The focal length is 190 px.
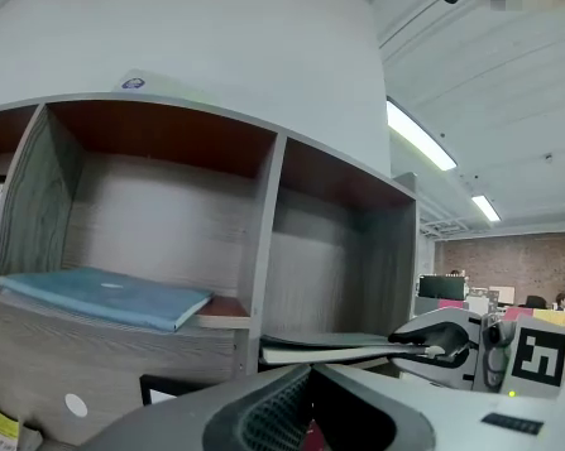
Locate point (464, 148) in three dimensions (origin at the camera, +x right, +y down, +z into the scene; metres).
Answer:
(2.163, -1.090, 1.746)

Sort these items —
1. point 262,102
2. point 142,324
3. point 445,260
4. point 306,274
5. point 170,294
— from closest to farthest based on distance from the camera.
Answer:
point 142,324 < point 170,294 < point 306,274 < point 262,102 < point 445,260

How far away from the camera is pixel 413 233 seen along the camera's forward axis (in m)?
0.282

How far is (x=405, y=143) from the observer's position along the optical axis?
2.084 meters

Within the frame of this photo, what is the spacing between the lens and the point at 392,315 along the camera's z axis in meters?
0.274

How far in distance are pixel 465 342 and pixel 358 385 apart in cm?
19.1

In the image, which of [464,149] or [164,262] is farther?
[464,149]

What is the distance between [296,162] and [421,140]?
1.872m

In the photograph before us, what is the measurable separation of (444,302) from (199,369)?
240.8cm

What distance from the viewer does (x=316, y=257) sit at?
0.352 m

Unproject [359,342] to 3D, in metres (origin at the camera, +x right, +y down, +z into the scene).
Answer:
(0.083, 0.126, 0.170)

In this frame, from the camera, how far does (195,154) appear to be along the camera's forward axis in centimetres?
28.0

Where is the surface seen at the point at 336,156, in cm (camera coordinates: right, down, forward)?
(6.8, -9.2, 24.3)

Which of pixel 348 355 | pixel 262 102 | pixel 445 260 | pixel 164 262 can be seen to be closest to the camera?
pixel 348 355

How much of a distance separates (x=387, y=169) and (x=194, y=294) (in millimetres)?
527

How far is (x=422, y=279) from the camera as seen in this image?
199.1 cm

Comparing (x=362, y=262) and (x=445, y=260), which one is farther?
(x=445, y=260)

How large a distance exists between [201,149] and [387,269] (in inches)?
14.32

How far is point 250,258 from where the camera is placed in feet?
0.700

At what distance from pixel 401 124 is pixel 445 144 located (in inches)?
42.23

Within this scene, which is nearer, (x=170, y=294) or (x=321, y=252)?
(x=170, y=294)

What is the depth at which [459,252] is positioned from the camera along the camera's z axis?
11.172 feet

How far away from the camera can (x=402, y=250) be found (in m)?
0.295
